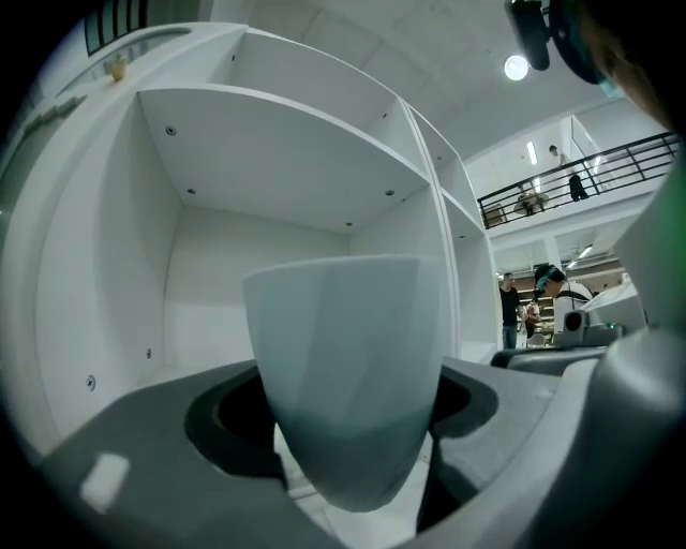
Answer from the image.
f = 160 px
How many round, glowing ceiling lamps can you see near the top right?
Just one
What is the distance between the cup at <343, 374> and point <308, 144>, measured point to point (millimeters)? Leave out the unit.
217
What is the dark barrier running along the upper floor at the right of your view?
A metal railing
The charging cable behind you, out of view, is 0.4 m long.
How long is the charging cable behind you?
The charging cable behind you is 0.4 m long.
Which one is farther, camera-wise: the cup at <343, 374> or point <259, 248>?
point <259, 248>
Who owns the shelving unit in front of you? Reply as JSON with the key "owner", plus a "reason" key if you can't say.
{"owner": null, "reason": "The photo can't show who owns the shelving unit."}
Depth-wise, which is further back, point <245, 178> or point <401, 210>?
point <401, 210>
